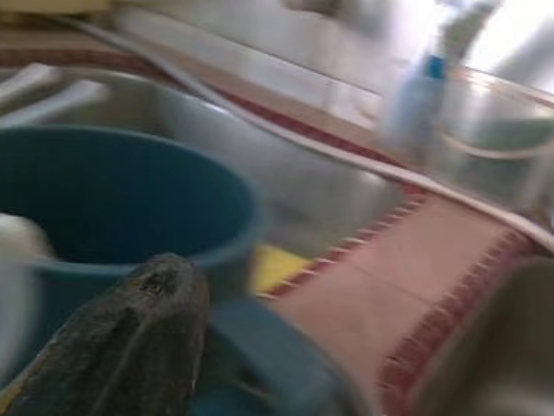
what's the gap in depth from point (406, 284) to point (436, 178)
135 millimetres
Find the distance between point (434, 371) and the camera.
277 millimetres
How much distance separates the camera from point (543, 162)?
419 millimetres
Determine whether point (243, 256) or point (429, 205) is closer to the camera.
point (243, 256)
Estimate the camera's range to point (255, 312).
127 millimetres
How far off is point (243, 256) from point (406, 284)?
217 millimetres
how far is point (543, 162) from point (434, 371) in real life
220 millimetres
